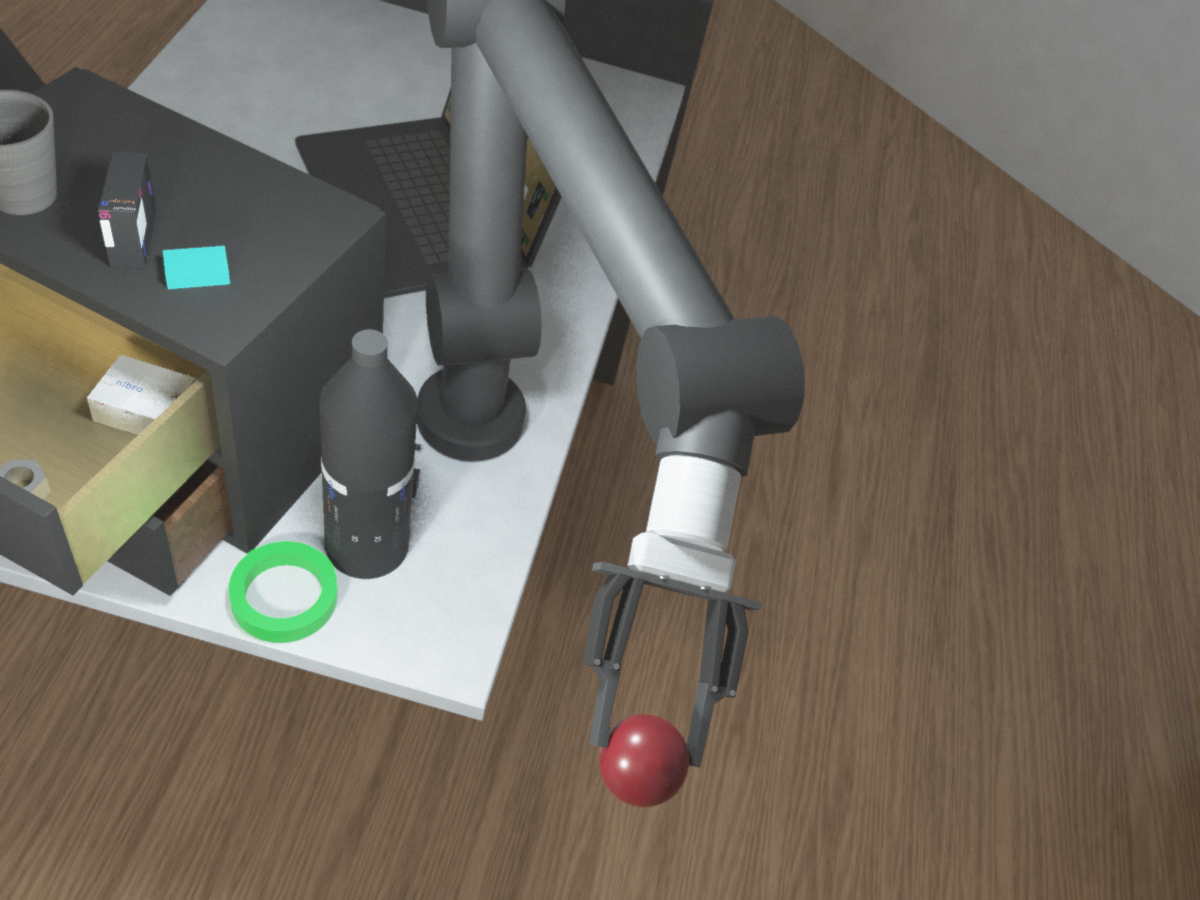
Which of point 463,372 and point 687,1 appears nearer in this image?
point 463,372

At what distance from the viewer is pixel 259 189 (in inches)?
43.67

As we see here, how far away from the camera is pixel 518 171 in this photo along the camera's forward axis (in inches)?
43.08

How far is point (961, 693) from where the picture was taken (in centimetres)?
208.7

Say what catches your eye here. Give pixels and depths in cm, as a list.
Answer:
- ball [644, 760]: 81.3 cm

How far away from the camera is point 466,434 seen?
128.9cm

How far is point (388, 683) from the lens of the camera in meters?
1.130

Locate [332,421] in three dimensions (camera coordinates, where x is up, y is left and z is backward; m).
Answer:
(0.025, 0.237, -1.014)

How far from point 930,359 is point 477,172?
178.6 centimetres

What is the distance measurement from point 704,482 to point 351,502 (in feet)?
1.278

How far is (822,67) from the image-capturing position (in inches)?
131.54

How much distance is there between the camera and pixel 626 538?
85.78 inches

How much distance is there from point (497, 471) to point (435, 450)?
0.075 metres

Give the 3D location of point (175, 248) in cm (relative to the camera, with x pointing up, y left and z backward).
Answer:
(18.3, 38.6, -104.2)

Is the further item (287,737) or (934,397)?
(934,397)

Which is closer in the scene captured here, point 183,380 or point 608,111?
point 608,111

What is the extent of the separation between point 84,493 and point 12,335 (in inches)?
11.76

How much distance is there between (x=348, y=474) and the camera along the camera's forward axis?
3.464 ft
